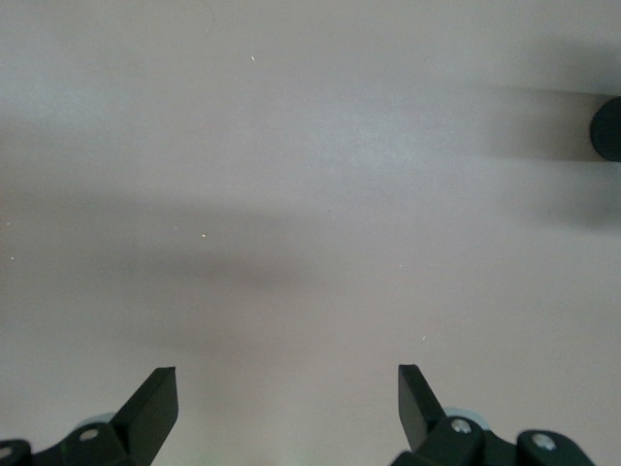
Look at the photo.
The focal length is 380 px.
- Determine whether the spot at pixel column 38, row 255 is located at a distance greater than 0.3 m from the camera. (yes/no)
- yes
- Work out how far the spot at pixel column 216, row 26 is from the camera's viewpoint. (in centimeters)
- ~54 cm
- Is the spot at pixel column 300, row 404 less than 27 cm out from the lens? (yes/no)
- no
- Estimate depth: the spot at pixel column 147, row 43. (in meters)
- ~0.54 m
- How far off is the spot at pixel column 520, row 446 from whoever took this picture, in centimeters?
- ~10 cm
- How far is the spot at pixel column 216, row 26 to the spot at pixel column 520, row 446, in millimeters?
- ~600 mm
